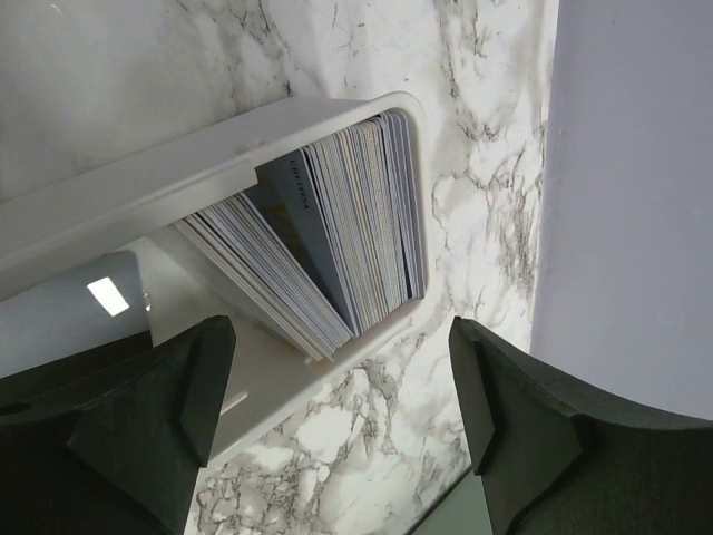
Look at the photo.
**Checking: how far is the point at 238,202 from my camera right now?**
It's about 12 cm away.

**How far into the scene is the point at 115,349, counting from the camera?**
About 17 cm.

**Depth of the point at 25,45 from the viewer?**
That's 12 cm.

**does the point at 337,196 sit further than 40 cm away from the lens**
No.

